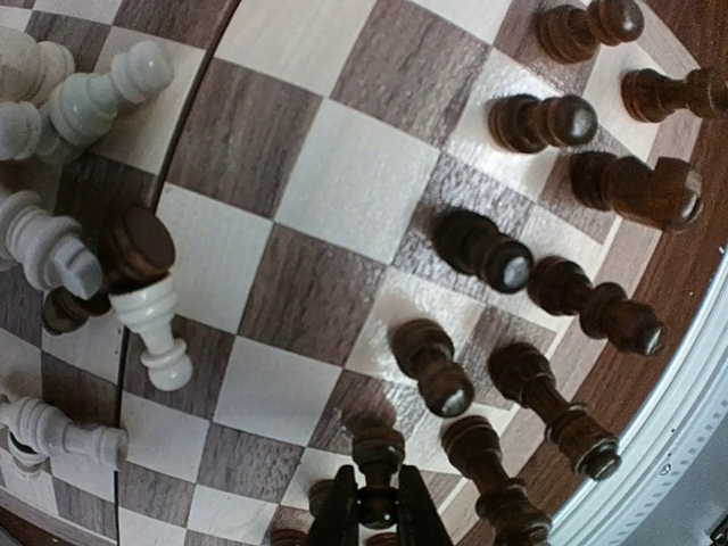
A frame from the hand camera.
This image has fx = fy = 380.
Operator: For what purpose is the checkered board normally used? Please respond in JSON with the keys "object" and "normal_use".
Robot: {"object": "checkered board", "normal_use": "playing board games such as chess"}
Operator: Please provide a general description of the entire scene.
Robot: A wooden chessboard with light and dark squares is viewed from above, with dark pieces standing along the right and lower parts of the board. Several white pieces are gathered on the left, some of them lying on their sides. Black gripper fingers are visible at the bottom edge, close to a dark piece.
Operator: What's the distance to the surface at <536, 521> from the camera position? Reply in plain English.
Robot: Approximately 7.5 centimetres.
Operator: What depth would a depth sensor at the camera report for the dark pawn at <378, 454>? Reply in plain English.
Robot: About 9.3 centimetres.
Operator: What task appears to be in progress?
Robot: Grasping or moving a dark chess piece.
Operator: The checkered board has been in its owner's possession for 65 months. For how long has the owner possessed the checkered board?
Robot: The owner has possessed the checkered board for 65 months.
